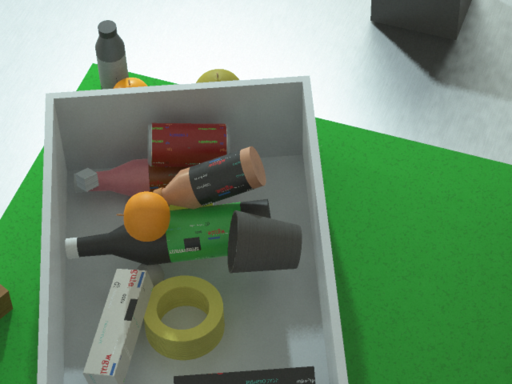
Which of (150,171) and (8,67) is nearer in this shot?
(150,171)

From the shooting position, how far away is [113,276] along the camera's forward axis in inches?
90.68

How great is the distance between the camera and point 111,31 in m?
2.443

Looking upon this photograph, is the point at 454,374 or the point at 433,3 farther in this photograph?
the point at 433,3

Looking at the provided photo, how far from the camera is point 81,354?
2.214 metres

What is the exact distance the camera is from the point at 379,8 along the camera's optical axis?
3.575 m

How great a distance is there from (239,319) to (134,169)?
11.68 inches

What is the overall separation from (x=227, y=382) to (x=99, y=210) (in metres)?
0.437

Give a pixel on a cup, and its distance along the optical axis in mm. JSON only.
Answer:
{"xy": [262, 244], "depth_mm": 2133}

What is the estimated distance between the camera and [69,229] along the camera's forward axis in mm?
2364

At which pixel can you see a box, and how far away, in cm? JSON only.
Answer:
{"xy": [118, 327], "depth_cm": 214.3}

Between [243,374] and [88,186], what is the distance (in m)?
0.437

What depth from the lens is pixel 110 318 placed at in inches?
84.83

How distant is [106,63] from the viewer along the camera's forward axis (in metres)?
2.481

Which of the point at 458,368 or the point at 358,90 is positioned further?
the point at 358,90

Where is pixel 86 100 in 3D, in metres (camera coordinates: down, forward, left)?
(-0.138, 2.319, 0.256)

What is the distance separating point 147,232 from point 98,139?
0.930 ft

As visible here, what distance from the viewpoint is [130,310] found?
2.157m

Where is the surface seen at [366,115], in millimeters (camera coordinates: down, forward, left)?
(-170, 3428, -245)
